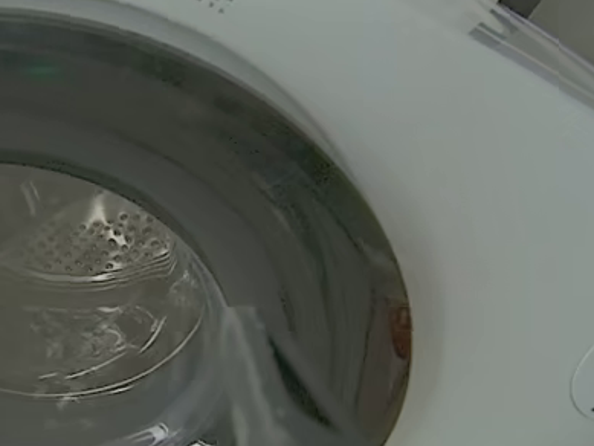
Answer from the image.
i need the depth for point (474,52) -> roughly 444 mm
Point (190,127) or point (545,234): which one is nearer the camera? -> point (190,127)
distance from camera to point (316,43)? -> roughly 423 mm
Estimate the distance from the camera to point (533,294). -> roughly 541 mm
